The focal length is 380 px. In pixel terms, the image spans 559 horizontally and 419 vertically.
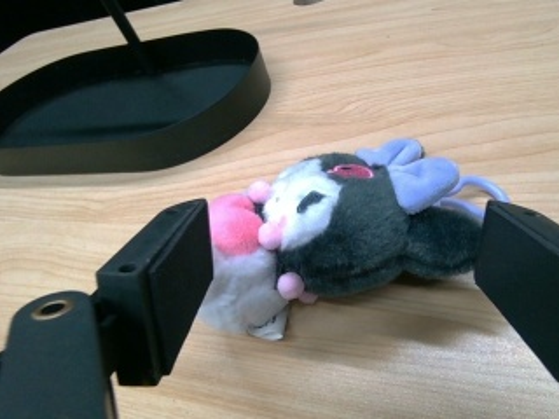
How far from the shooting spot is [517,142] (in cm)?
19.1

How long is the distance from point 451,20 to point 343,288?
0.885 feet

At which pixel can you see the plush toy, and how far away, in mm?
(353, 227), 131 mm

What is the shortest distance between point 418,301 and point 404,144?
0.07 m

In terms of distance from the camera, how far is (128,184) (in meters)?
0.28

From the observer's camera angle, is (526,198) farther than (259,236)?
Yes

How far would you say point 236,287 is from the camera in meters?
0.14

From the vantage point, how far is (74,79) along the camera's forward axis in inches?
17.04

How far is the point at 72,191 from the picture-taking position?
297 millimetres

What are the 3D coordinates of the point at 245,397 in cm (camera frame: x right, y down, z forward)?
(-1.3, 7.4, 15.0)

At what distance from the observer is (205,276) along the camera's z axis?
0.10m

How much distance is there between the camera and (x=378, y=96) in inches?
10.12

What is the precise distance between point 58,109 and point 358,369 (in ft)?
1.33

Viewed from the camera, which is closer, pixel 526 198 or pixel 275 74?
pixel 526 198

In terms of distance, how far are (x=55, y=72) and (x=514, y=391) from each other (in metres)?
0.49

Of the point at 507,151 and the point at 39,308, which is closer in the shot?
the point at 39,308

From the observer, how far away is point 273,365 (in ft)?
0.51

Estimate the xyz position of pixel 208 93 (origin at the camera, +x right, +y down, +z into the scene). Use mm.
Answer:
(-60, -100, 333)
